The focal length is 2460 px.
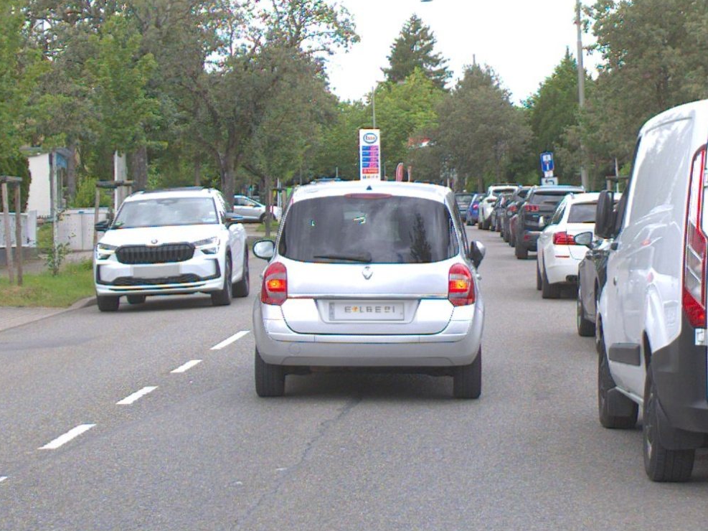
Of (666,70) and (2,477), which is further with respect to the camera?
(666,70)

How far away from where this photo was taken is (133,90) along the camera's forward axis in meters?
48.6

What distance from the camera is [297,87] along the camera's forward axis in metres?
71.5

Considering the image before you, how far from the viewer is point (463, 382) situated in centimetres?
1754

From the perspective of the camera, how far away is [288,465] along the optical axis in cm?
1384

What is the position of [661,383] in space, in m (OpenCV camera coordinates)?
(1.67, 0.64, 13.39)

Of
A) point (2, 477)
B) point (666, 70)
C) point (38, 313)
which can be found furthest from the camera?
point (666, 70)

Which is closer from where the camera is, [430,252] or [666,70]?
[430,252]

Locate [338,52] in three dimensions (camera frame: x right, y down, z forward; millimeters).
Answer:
(-460, -6072, 70314)

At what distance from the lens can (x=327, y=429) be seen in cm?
1602

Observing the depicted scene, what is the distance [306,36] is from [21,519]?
5797 centimetres

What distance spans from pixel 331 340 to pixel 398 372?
20.1 inches

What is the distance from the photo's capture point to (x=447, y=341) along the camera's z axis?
1686 centimetres

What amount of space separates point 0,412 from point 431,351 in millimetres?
3325

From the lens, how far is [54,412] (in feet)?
58.6

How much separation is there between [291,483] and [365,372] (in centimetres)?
384

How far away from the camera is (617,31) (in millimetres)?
51937

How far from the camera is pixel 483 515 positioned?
38.3 feet

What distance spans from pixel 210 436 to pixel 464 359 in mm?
2149

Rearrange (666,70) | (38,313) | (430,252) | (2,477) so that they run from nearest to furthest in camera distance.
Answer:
(2,477)
(430,252)
(38,313)
(666,70)

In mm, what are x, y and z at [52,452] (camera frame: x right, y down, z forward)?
(-1817, 1119, 14821)

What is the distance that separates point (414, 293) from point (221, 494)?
4454 mm
